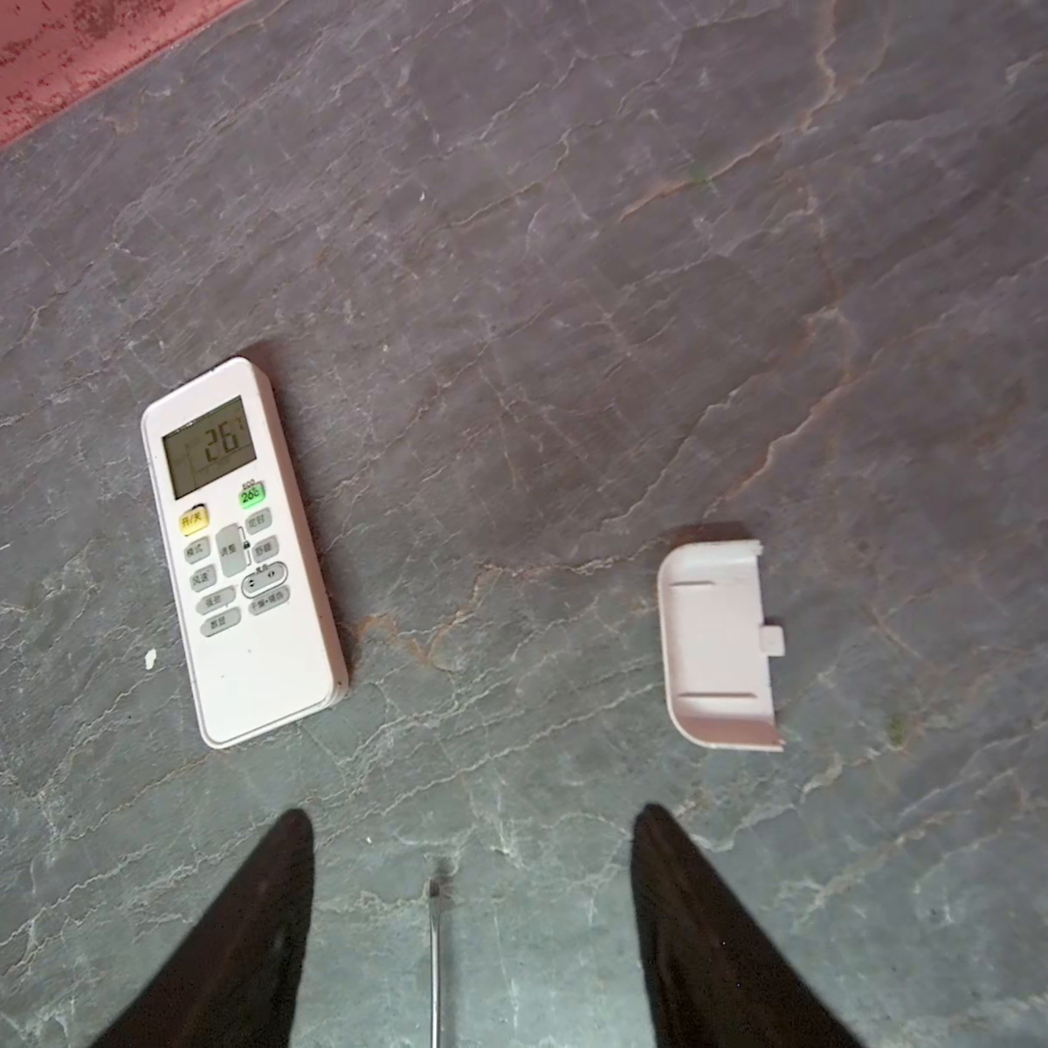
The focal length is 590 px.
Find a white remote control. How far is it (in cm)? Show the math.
Position in the image: (261, 645)
Edge pixels: (191, 381), (279, 725)
Apparent size = √((279 - 191)² + (725 - 381)²) = 355 px
Actual size ≈ 12.9 cm
Distance from the camera = focal length × actual size / apparent size = 590 × 12.9 / 355 = 21.4 cm
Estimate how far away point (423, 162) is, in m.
0.245
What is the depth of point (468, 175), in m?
0.237
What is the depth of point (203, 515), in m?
0.221
